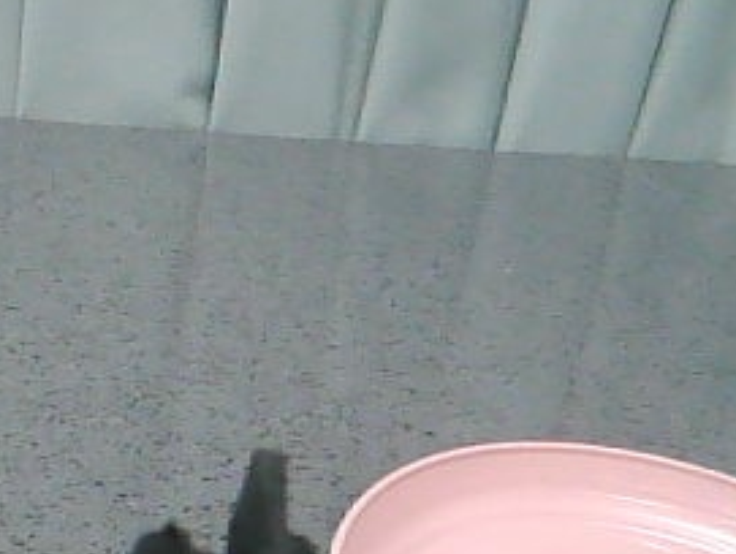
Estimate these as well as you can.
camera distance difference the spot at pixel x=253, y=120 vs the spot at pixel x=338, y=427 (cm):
32.3
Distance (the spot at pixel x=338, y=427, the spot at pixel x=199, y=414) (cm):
5.2
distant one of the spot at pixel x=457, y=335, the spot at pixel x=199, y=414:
spot at pixel x=457, y=335
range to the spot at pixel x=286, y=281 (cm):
61.3
